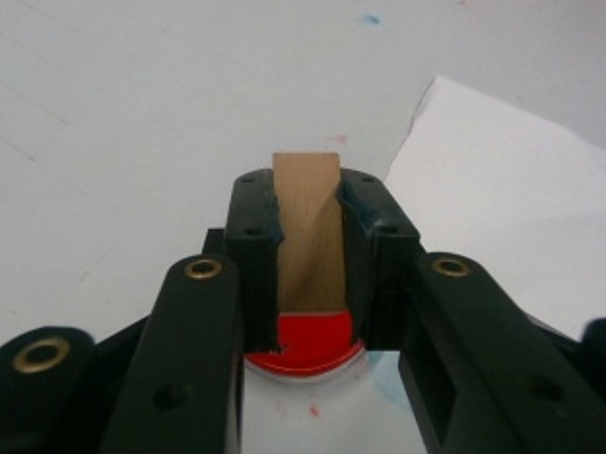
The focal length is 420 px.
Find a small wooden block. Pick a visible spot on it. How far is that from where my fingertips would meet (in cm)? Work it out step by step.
Where the fingertips would meet: at (300, 214), depth ≈ 10.8 cm
Small wooden block: at (305, 171), depth ≈ 10.4 cm
Ahead = object depth − fingertip depth = 10.4 − 10.8 = -0.4 cm
Right of the fingertips ≈ 0.1 cm
Down from the fingertips ≈ -1.1 cm
Straight-line distance = √(ahead² + right² + down²) = √((-0.4)² + 0.1² + (-1.1)²) = 1.2 cm
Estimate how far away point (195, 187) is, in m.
0.233
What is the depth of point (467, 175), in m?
0.221
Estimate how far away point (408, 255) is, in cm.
8.2
